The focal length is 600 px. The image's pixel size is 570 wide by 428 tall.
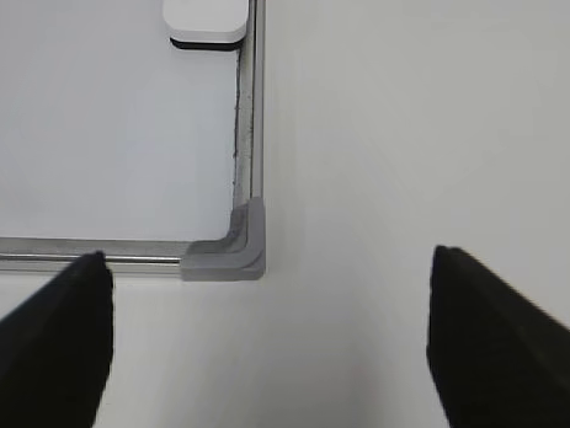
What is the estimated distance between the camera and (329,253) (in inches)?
14.19

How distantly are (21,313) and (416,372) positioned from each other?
0.882 feet

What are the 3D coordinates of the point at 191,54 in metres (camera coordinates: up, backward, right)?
(0.115, -0.429, -0.068)

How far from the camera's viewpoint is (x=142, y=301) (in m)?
0.339

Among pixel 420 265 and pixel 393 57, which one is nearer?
pixel 420 265

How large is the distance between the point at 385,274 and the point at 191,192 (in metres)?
0.127

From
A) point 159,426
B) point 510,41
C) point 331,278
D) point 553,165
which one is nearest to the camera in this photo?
point 159,426

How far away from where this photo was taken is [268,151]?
395 millimetres

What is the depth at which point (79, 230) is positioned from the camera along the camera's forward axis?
353 millimetres

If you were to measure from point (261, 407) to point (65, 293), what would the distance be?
0.767 feet

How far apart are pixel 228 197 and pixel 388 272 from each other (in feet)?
0.346

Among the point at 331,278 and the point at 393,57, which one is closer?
the point at 331,278

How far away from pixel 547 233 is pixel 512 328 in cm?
31.2

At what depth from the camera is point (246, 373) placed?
32.3 cm

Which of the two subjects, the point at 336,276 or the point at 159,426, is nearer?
the point at 159,426

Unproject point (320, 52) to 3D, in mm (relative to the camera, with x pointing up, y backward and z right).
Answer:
(120, -442, 27)

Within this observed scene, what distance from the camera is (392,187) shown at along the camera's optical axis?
0.386 metres

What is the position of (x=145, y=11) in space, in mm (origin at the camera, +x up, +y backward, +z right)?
(154, -450, -106)

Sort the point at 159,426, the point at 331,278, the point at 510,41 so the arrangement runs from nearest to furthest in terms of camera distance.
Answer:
the point at 159,426 → the point at 331,278 → the point at 510,41

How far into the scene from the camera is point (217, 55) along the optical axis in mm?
430

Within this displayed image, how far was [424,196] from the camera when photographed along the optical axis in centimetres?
38.5

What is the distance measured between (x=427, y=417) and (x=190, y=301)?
0.138 m

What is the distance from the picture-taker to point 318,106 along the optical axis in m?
0.416
